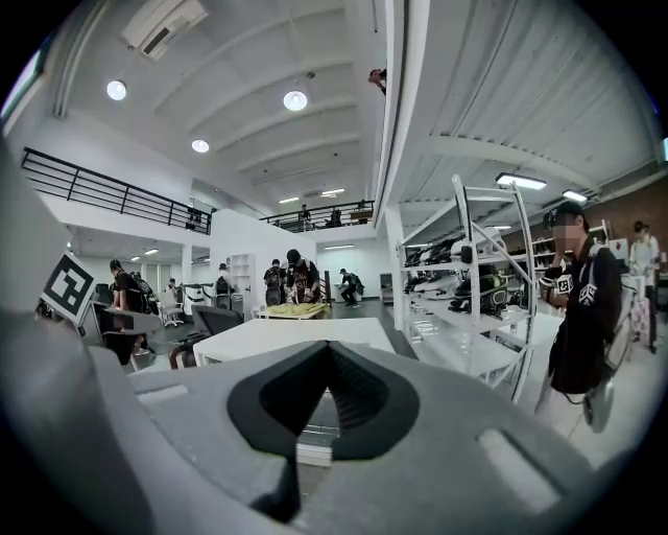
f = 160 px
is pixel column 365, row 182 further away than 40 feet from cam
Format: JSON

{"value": false}

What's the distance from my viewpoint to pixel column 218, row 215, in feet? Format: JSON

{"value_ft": 14.3}

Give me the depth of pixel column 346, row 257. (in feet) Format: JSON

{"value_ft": 18.7}

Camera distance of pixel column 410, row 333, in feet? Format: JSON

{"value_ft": 7.8}

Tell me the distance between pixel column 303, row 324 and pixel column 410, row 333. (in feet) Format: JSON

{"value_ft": 8.5}

